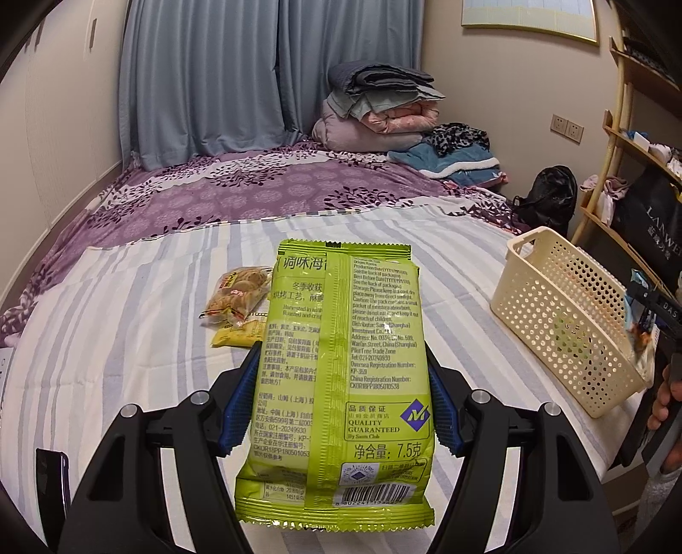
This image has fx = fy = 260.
Can you tell how far the green seaweed snack packet is from the camera? -> The camera is 91 mm from the green seaweed snack packet.
